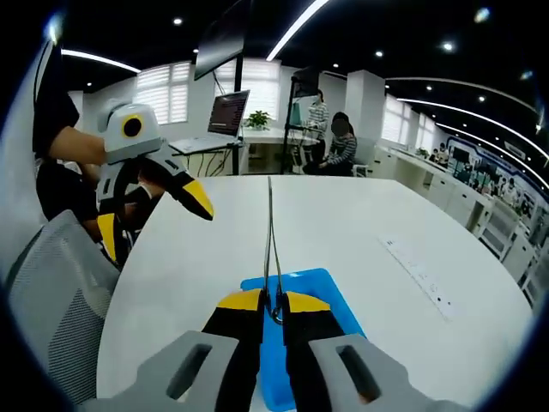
Which is closer to the camera if you compare pixel <227, 81> and pixel <156, 314>? Answer: Pixel <156, 314>.
Please compare pixel <274, 141> and pixel <347, 303> and say which is nearer to the camera. Answer: Pixel <347, 303>.
What's the 3D distance pixel <274, 141> to pixel <266, 77>? A rough figure will do. Answer: Approximately 2.7 m.
I want to know how far pixel <347, 303> is from pixel <419, 157>. A rough figure will do. Answer: Approximately 4.9 m.
